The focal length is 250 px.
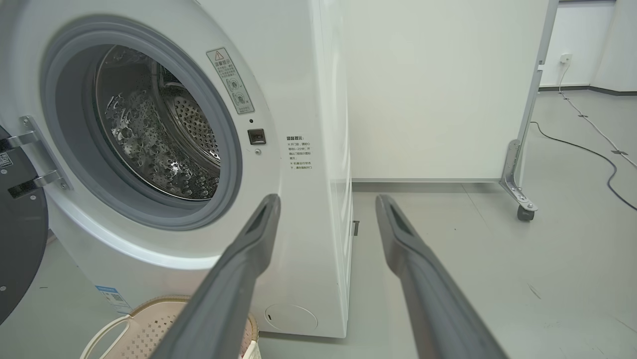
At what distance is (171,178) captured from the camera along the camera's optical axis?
54.9 cm

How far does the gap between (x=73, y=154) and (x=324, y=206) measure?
363 mm

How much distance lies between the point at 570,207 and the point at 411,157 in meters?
0.495

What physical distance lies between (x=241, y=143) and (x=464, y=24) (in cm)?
67.9

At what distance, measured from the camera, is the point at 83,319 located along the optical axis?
1.746 ft

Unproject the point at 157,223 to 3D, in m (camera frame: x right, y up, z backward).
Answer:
(-0.238, -0.037, -0.368)

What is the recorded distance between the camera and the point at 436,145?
772 millimetres

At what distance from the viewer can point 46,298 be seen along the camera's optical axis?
0.600m

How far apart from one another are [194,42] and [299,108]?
119 mm

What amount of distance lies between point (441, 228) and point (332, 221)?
20.69 inches

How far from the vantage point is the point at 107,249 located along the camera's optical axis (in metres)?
0.402

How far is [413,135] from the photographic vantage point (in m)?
0.771

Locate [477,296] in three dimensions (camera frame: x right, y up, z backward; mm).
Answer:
(335, -203, -503)

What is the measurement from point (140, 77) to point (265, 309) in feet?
1.752

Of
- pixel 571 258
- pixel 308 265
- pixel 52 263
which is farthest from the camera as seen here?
pixel 52 263

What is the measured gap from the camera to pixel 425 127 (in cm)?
75.2

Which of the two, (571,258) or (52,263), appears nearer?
(571,258)

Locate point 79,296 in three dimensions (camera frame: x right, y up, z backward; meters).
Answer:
(-0.588, -0.244, -0.593)

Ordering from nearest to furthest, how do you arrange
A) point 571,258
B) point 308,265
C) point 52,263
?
point 308,265 → point 571,258 → point 52,263

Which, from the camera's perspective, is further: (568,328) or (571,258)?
(571,258)

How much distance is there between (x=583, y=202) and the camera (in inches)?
28.71

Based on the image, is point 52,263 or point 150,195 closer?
point 150,195

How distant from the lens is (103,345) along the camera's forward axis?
1.591 feet
